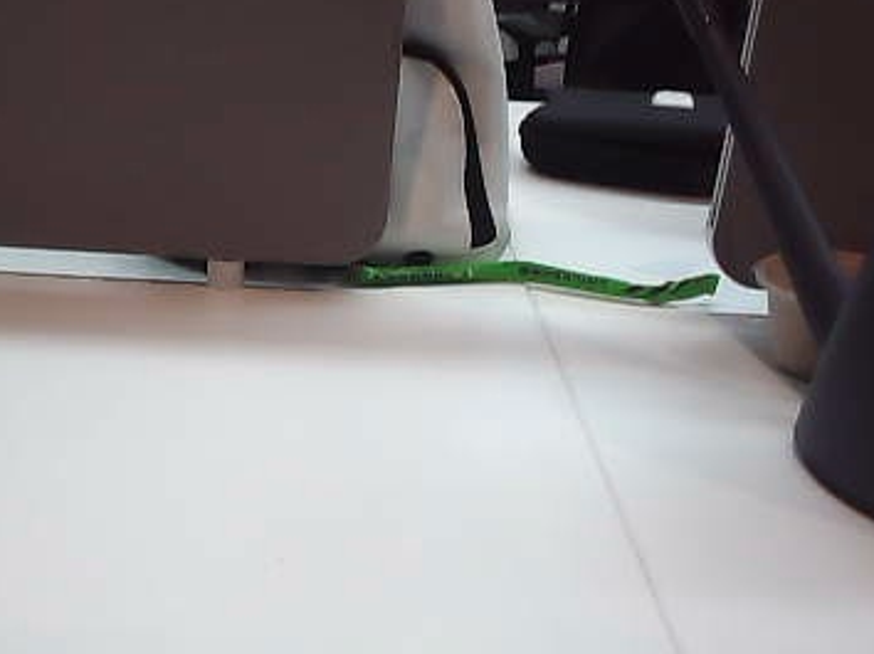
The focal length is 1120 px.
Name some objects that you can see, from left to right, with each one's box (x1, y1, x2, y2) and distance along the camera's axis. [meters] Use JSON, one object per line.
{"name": "green lanyard", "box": [351, 259, 718, 306], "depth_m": 0.750}
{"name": "black case", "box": [521, 89, 726, 197], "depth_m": 0.998}
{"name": "beige cup", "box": [753, 252, 864, 380], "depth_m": 0.630}

